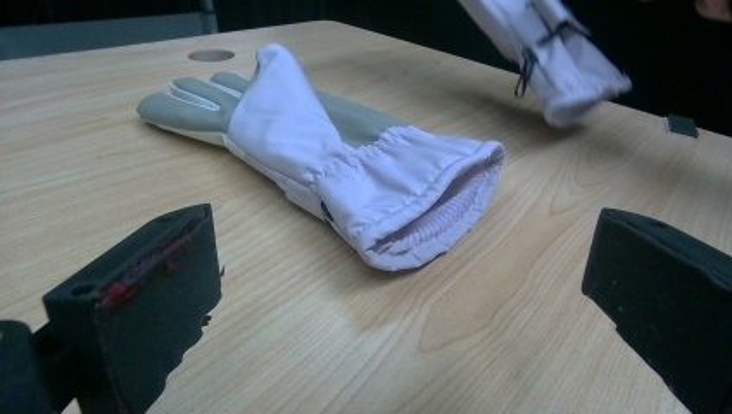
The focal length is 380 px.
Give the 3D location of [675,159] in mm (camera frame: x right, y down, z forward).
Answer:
(238, -37, 286)

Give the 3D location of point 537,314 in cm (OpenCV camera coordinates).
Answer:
(7.4, 4.6, 16.0)

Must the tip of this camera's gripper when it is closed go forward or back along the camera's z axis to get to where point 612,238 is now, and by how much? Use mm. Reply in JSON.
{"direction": "back", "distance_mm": 35}

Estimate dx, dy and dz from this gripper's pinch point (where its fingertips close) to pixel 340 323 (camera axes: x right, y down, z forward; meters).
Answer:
(-0.020, 0.039, 0.037)

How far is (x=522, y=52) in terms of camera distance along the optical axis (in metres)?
0.275

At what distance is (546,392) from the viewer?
13.3 centimetres

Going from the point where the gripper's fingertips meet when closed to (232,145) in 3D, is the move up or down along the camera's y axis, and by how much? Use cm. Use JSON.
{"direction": "up", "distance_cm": 4.5}

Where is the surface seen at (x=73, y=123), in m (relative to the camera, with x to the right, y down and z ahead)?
(-0.212, -0.061, 0.269)

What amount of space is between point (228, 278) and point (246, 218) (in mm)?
42

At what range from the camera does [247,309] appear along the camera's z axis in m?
0.152

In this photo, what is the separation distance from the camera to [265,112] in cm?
21.8

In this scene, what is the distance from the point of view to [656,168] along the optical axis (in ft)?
0.899

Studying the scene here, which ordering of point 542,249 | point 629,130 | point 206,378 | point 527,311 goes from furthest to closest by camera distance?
point 629,130 > point 542,249 > point 527,311 > point 206,378

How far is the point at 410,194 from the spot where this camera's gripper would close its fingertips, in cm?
6.3

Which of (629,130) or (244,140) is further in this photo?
(629,130)

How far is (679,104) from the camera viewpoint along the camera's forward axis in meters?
0.379

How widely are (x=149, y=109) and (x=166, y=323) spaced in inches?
9.40

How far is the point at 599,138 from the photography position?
308 millimetres

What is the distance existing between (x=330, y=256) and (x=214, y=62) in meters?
0.318

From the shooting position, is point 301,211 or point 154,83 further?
point 154,83

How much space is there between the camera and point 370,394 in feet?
0.421

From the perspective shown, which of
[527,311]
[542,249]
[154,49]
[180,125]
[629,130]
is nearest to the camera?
[527,311]

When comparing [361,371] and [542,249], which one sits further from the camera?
[542,249]

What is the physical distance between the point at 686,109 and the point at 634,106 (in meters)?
0.048

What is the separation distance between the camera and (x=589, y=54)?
277 mm

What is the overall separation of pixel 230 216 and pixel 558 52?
0.253m

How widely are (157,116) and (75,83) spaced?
0.143 metres
